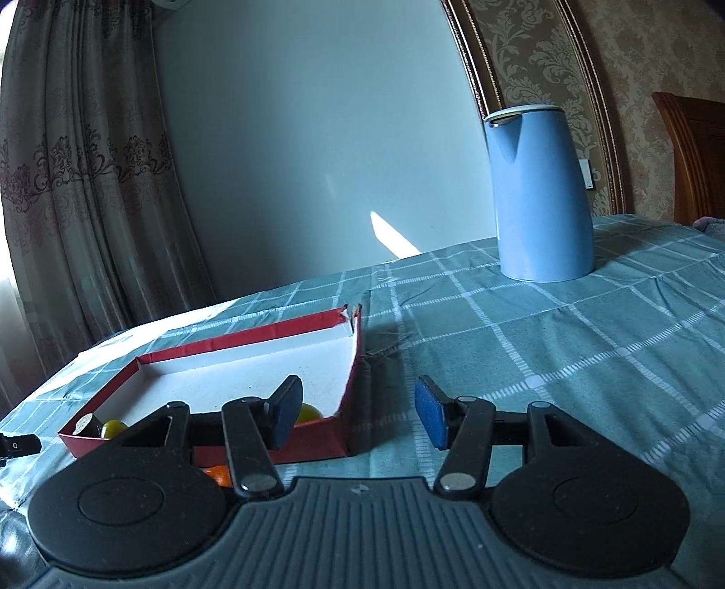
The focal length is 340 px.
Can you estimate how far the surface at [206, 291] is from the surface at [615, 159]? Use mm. ~1589 mm
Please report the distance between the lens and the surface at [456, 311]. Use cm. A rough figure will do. ~37 cm
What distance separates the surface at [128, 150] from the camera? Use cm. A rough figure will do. ~102 cm
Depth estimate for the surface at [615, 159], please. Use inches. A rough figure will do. ~28 in
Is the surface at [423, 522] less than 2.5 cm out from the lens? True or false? false
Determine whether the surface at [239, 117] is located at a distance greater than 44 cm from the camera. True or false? true
